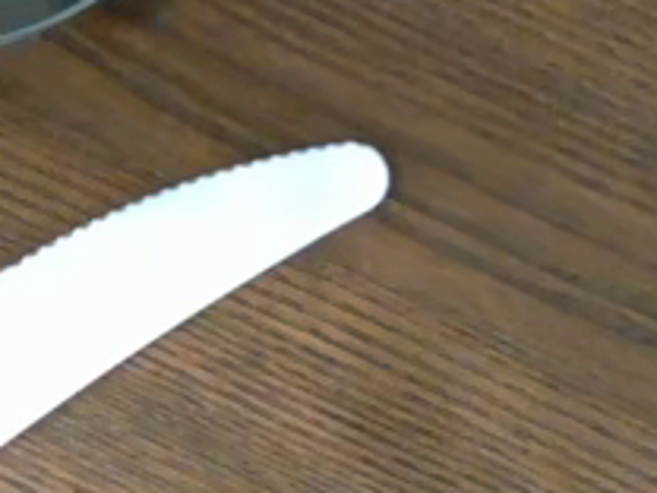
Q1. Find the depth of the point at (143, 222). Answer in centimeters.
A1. 16.1 cm.

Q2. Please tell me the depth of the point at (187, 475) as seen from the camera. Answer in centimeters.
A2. 15.8 cm.

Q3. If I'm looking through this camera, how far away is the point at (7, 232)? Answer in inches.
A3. 6.4 in.

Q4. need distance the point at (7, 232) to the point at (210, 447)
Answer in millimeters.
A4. 47 mm.

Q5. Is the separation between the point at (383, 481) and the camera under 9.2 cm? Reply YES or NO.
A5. NO.

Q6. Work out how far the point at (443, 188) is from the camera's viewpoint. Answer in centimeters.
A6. 16.5 cm.

